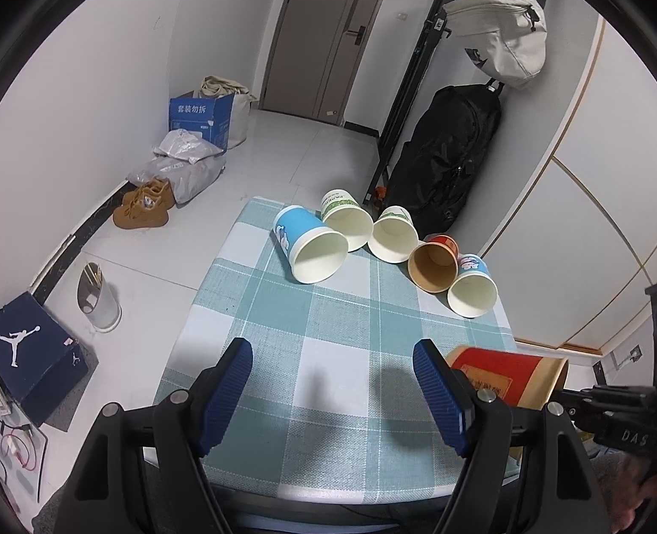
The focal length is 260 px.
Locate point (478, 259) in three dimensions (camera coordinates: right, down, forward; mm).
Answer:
(225, -13, 349)

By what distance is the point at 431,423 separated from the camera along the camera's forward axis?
214 mm

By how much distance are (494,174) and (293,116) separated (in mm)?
2249

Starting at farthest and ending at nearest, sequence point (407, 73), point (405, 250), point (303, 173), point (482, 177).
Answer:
point (407, 73) → point (303, 173) → point (482, 177) → point (405, 250)

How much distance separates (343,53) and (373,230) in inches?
92.27

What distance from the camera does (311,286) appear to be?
1.003 ft

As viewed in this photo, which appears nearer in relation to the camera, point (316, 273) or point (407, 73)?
point (316, 273)

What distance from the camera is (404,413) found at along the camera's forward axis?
0.219 m

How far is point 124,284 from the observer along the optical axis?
652 millimetres

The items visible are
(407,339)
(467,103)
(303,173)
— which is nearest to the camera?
(407,339)

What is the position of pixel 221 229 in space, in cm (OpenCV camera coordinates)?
(-40.4, -14.4, 93.2)

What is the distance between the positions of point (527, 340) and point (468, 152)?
2.414ft

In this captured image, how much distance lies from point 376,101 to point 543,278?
7.260 feet

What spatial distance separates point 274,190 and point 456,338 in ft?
3.606

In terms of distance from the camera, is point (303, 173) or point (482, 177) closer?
point (482, 177)

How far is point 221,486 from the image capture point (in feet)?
0.442

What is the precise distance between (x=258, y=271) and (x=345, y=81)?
2401 millimetres

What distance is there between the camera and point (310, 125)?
2.116 m

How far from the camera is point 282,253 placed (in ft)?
1.085

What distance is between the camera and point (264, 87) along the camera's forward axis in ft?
6.703

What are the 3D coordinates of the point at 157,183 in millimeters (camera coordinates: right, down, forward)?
(-694, -348, 867)

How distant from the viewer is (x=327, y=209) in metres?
0.342

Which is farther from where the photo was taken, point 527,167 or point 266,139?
point 266,139
